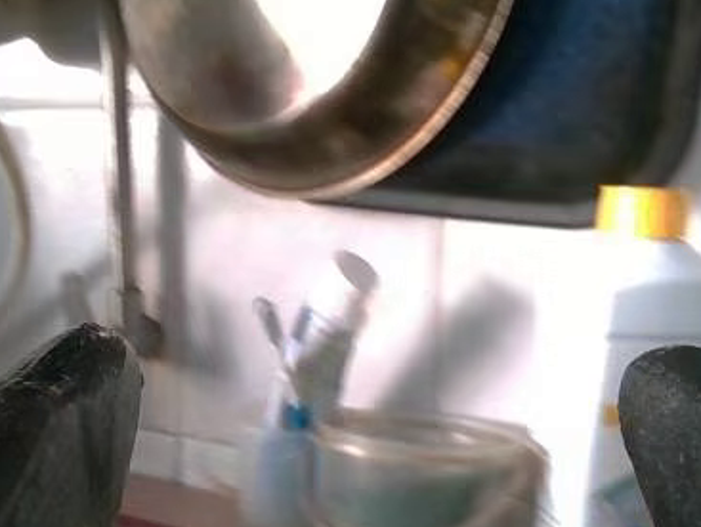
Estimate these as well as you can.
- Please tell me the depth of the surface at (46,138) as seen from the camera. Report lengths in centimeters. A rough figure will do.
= 57
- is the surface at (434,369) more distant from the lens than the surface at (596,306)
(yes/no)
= Yes
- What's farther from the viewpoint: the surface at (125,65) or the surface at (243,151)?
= surface at (125,65)
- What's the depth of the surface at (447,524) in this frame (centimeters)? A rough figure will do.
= 37
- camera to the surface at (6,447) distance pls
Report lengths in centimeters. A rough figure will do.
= 7
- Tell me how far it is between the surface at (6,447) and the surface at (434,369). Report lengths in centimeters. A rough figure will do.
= 42
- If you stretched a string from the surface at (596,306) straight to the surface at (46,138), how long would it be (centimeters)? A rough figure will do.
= 42
